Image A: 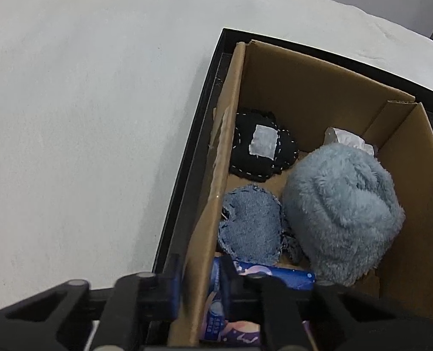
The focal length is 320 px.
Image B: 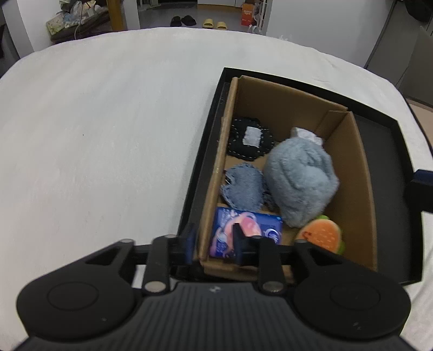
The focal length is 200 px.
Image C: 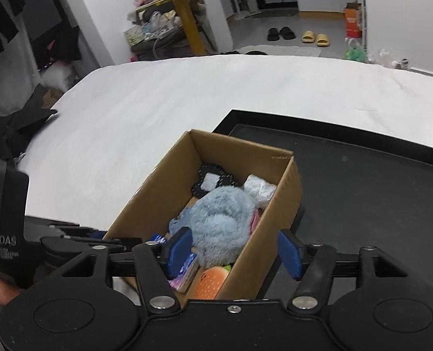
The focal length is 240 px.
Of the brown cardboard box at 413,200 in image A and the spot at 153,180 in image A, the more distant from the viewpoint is the spot at 153,180 in image A.
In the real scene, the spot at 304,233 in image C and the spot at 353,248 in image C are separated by 2.6 inches, point to point.
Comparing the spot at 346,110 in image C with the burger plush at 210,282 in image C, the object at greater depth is the spot at 346,110 in image C.
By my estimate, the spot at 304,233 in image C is 11.3 inches from the camera.
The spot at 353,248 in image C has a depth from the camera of 9.8 inches.
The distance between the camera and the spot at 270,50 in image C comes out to 65.1 inches.
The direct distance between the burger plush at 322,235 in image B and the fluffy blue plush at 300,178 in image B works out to 2.5 inches.
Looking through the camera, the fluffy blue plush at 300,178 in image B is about 7.0 inches away.
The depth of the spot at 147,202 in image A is 9.5 inches.
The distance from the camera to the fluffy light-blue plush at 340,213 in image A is 6.7 inches.
